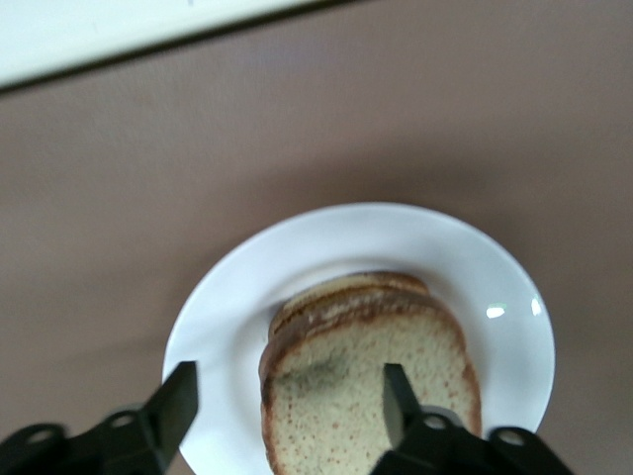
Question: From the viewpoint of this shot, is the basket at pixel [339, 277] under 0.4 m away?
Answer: I'd need a view that shows the basket, and this one doesn't.

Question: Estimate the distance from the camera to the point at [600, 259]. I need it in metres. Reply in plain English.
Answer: 0.239 m or so.

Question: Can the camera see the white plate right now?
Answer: yep

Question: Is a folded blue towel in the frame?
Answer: nope

